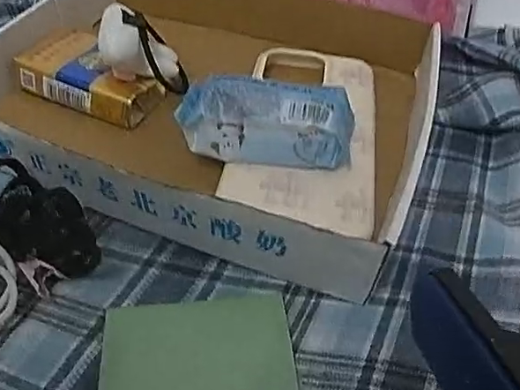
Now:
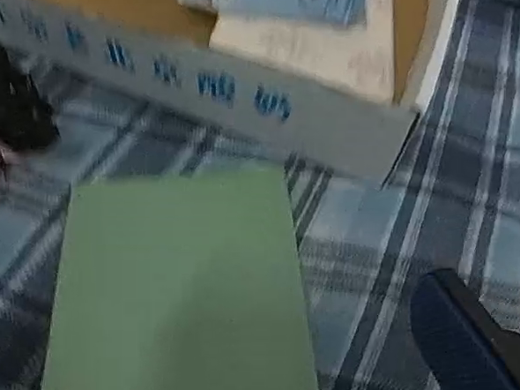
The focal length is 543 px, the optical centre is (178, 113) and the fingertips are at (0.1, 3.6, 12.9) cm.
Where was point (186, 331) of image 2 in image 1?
out of view
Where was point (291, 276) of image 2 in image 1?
[289, 377]
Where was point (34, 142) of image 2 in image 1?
[72, 271]
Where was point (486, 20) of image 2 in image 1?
[459, 149]
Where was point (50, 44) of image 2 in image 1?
[83, 190]
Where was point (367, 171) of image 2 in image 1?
[351, 293]
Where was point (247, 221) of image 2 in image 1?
[252, 333]
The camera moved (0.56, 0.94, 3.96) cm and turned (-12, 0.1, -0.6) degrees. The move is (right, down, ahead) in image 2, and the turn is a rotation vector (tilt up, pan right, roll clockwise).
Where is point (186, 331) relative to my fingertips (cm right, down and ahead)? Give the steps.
Same point in image 1: out of view, so can't triangulate
Depth by eye ≈ 13.3 cm
Right of the camera ≈ 0.2 cm
Down from the camera ≈ 5.7 cm
From the fingertips = (right, down, depth) - fingertips = (0.2, 5.7, 13.3) - (0.1, 3.6, 12.9) = (0.1, 2.1, 0.4) cm
Between the fingers? no
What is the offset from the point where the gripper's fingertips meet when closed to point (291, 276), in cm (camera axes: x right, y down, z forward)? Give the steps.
Same point in image 1: (289, 377)
Lens distortion: too large to triangulate
Depth by eye ≈ 14.2 cm
Right of the camera ≈ 3.1 cm
Down from the camera ≈ 4.5 cm
From the fingertips = (right, down, depth) - fingertips = (3.1, 4.5, 14.2) - (0.1, 3.6, 12.9) = (3.0, 0.9, 1.3) cm
Between the fingers? maybe
